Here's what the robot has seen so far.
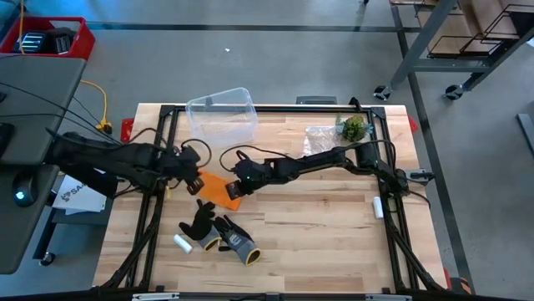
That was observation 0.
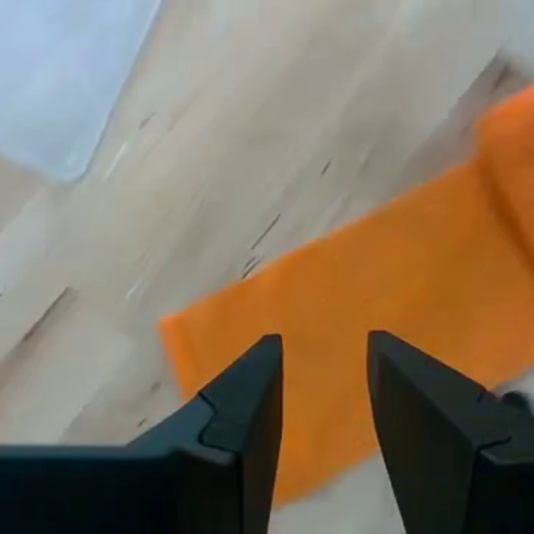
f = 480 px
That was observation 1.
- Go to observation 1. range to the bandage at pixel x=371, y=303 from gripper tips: 13.1 cm
